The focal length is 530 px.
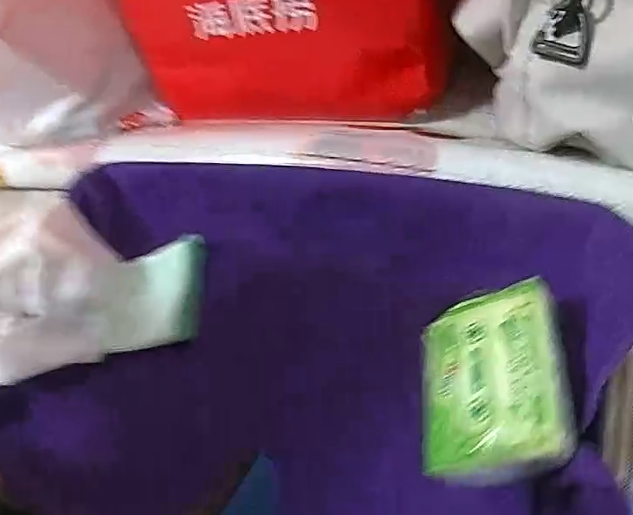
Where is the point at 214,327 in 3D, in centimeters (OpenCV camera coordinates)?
(-5.5, 3.5, 27.9)

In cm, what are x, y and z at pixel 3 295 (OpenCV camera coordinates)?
(-18.7, 1.5, 27.4)

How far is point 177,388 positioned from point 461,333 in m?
0.145

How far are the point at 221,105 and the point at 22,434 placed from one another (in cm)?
26.9

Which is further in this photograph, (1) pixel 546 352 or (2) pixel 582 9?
(2) pixel 582 9

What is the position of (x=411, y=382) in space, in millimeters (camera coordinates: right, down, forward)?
(42, 56, 231)

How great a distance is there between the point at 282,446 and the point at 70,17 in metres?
0.360

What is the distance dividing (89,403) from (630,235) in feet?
0.953

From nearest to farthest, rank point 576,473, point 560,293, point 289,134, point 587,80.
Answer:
point 576,473 → point 560,293 → point 587,80 → point 289,134

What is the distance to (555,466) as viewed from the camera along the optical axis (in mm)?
166

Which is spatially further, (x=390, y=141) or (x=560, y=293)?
(x=390, y=141)

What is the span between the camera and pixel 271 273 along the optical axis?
0.294 metres

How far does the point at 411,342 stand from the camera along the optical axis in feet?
0.801

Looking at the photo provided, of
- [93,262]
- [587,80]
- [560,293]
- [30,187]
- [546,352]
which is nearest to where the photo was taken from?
[546,352]

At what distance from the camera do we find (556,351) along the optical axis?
18.3cm

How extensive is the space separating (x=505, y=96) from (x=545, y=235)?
105mm

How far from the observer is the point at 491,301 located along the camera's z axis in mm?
208

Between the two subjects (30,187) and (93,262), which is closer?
(93,262)

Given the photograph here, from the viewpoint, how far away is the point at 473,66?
0.359 meters

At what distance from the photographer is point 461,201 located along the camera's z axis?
0.258 m

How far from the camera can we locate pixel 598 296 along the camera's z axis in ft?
0.666

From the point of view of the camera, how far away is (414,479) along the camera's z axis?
7.88 inches
